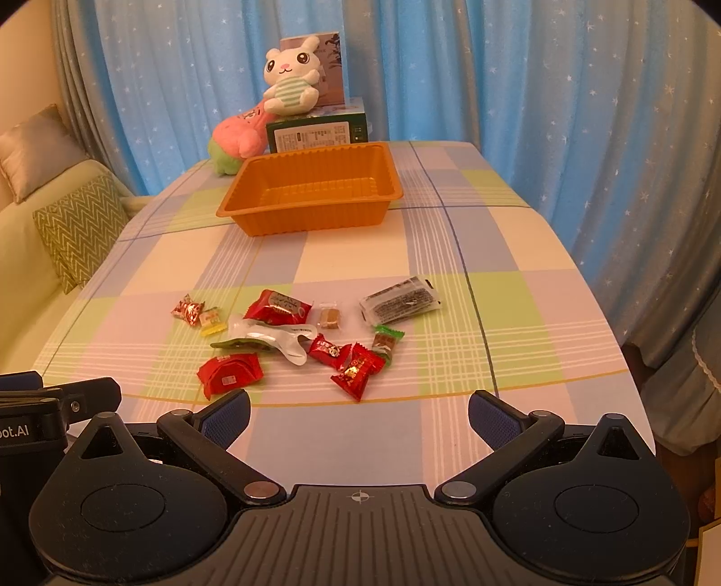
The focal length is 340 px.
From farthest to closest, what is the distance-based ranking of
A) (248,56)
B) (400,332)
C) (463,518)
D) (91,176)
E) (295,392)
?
(91,176) → (248,56) → (400,332) → (295,392) → (463,518)

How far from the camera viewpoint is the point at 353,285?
409 mm

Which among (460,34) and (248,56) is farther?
(248,56)

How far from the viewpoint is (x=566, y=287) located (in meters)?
0.376

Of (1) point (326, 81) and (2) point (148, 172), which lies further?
(2) point (148, 172)

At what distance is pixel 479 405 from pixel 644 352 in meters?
1.494

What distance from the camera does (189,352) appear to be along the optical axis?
347 mm

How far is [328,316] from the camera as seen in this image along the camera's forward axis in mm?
357

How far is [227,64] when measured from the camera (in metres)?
0.787

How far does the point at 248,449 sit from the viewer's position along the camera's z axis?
0.866ft

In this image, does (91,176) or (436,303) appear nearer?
(436,303)

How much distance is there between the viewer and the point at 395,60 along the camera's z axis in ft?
2.355

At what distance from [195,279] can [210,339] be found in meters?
0.132

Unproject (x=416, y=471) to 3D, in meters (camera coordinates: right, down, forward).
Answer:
(0.044, 0.126, 0.244)

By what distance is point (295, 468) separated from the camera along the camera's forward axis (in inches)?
9.92

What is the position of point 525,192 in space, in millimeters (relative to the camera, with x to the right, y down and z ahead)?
(507, -366, 903)

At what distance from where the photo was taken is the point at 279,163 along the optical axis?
0.582m

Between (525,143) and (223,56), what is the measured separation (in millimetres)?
962

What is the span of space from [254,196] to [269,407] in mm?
414

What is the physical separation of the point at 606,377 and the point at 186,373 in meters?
0.445

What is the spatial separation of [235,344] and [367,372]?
0.467 ft

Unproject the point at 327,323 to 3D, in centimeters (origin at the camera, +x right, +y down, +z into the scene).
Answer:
(-3.4, 1.2, 35.0)

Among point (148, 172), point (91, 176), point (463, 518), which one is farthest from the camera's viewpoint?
point (148, 172)
